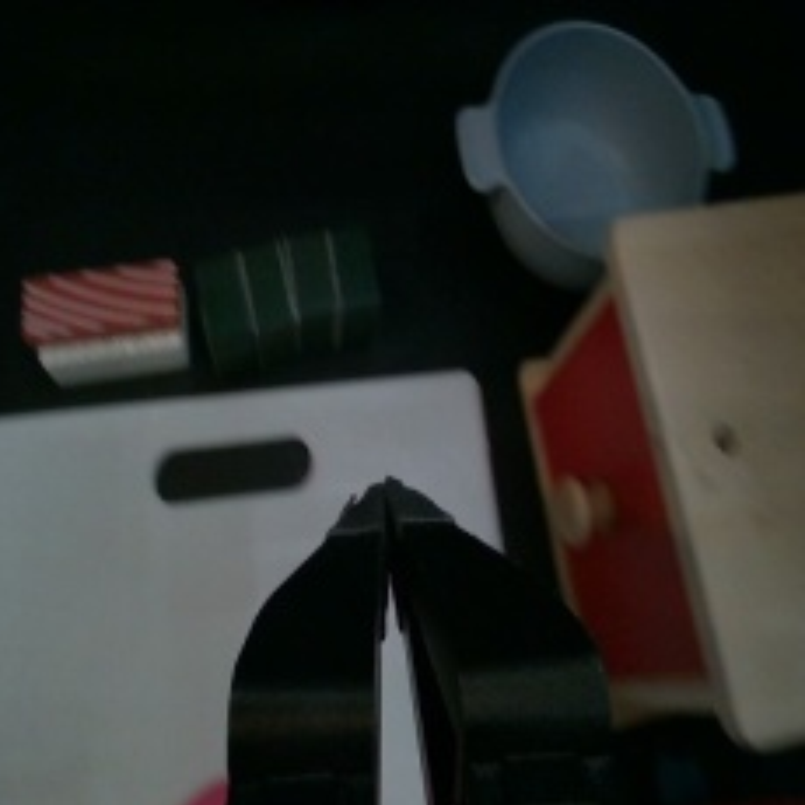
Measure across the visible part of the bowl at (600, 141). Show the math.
True span ≈ 13.2 cm
Edge pixels: (502, 230), (666, 67)
Span in the image = √((666 - 502)² + (230 - 67)²) = 231 px
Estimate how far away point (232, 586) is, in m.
0.28
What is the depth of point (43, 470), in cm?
28.9
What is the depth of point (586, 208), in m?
0.35
